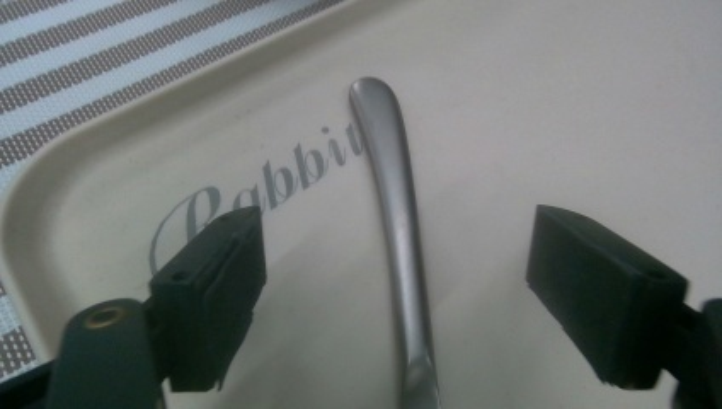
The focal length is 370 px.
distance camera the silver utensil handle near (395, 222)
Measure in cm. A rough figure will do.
Estimated at 13cm.
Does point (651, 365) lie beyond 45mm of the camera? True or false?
True.
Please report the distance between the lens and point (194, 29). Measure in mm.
It's 160mm away.
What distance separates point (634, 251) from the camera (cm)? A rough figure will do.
The depth is 7cm.
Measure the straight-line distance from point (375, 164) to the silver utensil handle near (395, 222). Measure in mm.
Just about 24mm.
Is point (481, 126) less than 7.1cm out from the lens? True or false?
False.
